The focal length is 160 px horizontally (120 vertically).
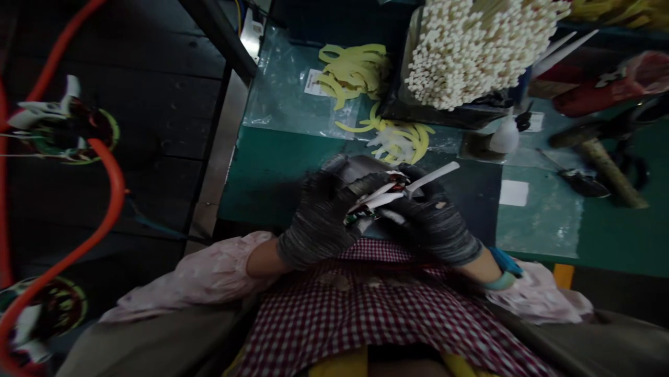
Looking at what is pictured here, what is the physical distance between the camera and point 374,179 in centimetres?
15.9

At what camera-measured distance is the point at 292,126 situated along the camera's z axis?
0.973ft

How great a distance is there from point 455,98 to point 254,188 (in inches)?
13.70

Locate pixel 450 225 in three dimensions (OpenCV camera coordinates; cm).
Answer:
(13.0, 5.2, 18.0)

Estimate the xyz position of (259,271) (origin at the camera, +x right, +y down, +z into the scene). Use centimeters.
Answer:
(-8.3, 12.5, 18.8)

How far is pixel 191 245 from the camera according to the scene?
30.8 centimetres

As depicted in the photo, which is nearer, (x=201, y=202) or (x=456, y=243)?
(x=456, y=243)

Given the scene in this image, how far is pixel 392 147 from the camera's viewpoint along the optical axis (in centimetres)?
30.2

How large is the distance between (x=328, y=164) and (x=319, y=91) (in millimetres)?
237

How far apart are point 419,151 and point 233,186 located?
354 mm

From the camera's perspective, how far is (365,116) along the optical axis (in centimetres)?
30.6

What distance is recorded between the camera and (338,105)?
303 millimetres

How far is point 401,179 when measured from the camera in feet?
0.671

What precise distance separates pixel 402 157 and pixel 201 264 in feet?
1.198

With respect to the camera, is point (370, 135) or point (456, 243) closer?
point (456, 243)

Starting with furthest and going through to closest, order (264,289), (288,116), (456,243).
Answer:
(288,116), (264,289), (456,243)

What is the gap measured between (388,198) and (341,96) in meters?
0.269

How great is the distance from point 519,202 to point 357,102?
0.396 metres

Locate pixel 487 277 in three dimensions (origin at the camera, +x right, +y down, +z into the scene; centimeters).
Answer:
(18.0, 13.5, 18.9)

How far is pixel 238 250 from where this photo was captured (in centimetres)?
21.3

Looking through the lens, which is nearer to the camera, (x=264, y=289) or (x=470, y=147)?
(x=264, y=289)

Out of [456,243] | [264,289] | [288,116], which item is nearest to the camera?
[456,243]

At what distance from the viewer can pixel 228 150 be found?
0.303 metres
